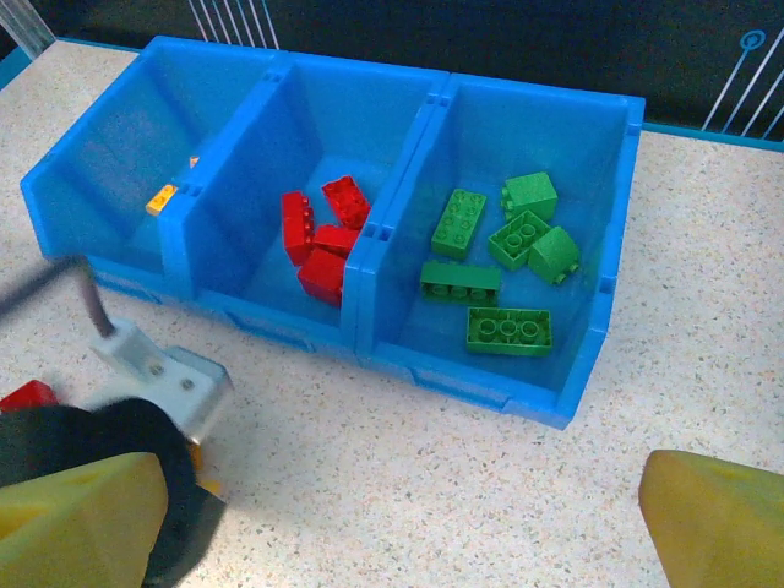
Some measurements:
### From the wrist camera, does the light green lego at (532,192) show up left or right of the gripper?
right

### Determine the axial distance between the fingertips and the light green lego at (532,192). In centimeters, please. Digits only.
34.9

